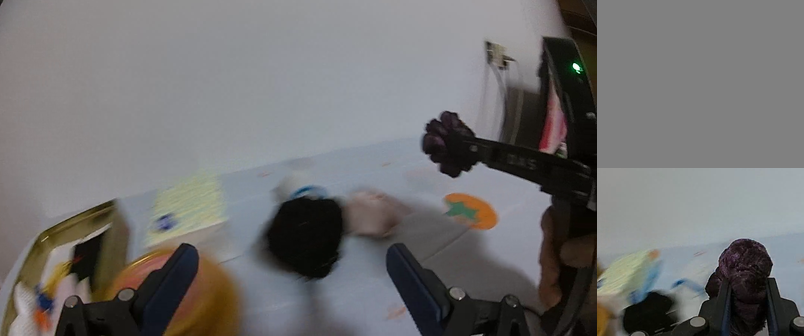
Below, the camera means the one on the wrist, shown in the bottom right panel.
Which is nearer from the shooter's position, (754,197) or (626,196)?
(754,197)

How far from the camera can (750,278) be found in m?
0.10

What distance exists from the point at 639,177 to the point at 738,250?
37.0 cm

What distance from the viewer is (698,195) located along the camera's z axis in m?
0.38

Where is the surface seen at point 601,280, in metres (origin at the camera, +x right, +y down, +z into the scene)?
(-0.178, 0.053, 0.315)

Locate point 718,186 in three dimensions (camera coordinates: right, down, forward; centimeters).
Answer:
(3.2, -12.2, 35.5)

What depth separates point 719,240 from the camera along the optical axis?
16.54 inches

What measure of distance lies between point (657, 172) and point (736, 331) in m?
0.36

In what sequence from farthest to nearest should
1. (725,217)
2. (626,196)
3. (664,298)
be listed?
(626,196), (725,217), (664,298)

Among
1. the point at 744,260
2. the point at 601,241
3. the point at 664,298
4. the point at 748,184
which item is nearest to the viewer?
the point at 744,260

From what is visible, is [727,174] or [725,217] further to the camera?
[725,217]

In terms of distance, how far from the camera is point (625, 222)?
1.619ft

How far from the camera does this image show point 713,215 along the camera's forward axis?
394 millimetres

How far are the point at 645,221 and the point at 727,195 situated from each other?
21.7 cm

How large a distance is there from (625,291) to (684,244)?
0.21 m

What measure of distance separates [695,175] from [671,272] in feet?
0.62

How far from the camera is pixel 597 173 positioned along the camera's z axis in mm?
441

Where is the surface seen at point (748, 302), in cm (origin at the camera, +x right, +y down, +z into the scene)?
(2.5, 2.8, 10.2)

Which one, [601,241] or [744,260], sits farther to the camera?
[601,241]

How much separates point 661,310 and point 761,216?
0.26 m

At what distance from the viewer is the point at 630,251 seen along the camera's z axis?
54.9cm

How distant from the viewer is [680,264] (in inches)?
15.35

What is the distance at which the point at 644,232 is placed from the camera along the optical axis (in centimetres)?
48.6
